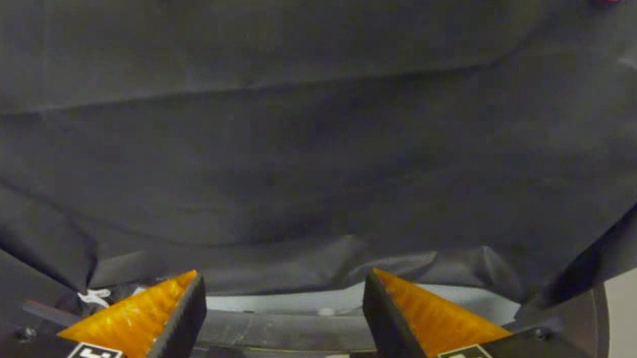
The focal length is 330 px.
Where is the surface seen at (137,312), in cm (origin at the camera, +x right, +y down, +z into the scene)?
(-6.8, 6.2, 10.3)

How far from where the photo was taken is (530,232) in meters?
0.769

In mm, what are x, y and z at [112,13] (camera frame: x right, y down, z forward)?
(-204, -185, 237)

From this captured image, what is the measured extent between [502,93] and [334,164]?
279mm

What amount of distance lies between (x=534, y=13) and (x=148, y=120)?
51.2 centimetres

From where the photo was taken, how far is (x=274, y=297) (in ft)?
3.303

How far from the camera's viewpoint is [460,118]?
432 millimetres

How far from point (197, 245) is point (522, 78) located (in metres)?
0.834

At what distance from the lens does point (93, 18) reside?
235 mm

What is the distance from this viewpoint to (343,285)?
99.4 cm

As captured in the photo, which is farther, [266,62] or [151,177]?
[151,177]

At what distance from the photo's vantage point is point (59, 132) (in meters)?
0.369

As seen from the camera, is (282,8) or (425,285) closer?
(282,8)

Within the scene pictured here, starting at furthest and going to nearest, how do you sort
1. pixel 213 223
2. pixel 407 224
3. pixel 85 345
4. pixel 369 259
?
pixel 369 259
pixel 407 224
pixel 213 223
pixel 85 345

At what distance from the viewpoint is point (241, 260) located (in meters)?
0.911

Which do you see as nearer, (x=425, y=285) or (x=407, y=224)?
(x=407, y=224)

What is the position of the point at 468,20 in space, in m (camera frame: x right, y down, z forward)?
(0.168, -0.190, 0.288)

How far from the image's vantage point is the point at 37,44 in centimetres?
24.0

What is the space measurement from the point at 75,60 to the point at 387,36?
35.2cm

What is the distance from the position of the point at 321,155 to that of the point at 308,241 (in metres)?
0.460

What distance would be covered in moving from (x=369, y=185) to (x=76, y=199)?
0.584 m

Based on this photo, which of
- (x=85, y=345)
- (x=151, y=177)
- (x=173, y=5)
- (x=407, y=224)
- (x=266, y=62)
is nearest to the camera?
(x=85, y=345)

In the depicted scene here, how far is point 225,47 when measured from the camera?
0.296m
